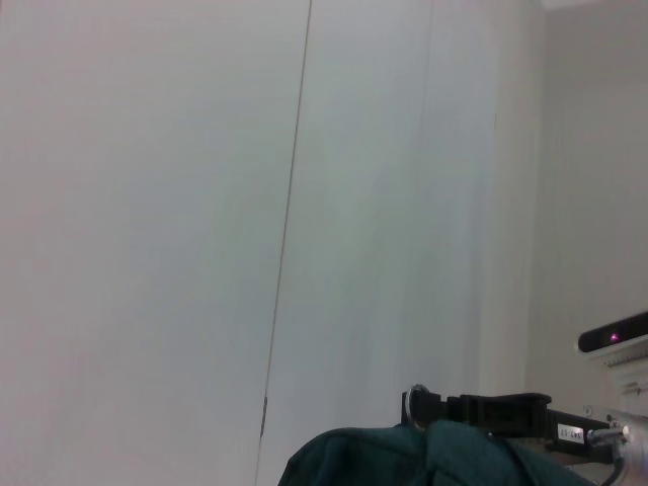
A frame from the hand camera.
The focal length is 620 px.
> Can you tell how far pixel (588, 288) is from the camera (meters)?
1.48
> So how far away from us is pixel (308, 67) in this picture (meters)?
0.75
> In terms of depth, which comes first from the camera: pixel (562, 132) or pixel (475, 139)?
pixel (475, 139)
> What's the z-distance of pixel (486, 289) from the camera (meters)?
1.27
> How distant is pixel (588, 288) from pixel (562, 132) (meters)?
0.40
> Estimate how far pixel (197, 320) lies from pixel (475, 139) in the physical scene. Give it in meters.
0.78
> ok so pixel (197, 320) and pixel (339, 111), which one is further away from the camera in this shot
pixel (339, 111)
